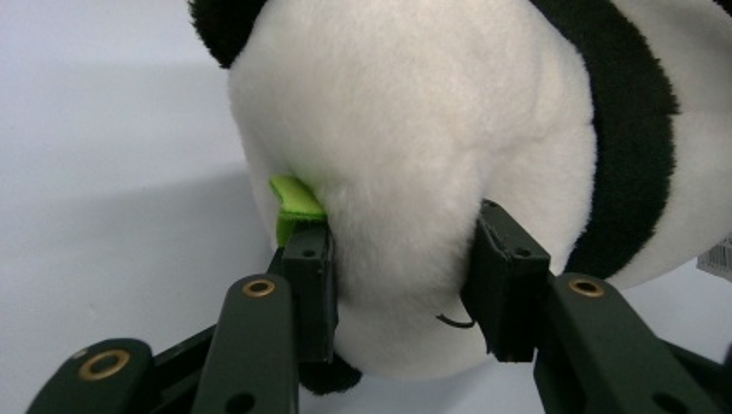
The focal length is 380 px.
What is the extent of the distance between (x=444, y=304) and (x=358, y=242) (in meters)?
0.028

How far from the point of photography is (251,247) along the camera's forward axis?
15.5 centimetres

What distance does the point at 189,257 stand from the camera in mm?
141

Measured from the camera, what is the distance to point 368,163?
8.0cm

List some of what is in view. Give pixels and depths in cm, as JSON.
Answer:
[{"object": "panda", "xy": [415, 156], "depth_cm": 7.8}]

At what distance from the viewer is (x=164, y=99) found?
0.175m

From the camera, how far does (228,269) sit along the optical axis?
0.146 meters

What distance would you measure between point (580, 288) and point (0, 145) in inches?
7.26

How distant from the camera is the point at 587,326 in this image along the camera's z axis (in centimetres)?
5.9

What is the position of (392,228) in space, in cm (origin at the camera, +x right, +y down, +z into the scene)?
(0.6, 0.5, 8.3)

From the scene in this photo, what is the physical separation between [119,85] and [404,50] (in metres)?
0.152

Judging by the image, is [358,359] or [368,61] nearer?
[368,61]

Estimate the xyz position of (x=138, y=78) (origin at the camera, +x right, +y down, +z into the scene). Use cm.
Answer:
(-10.7, -6.1, 17.5)

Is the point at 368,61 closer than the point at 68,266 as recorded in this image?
Yes

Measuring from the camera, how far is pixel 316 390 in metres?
0.132

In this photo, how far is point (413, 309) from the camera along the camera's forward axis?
0.303 ft

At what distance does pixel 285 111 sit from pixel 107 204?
0.097 m

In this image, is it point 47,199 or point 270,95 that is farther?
point 47,199
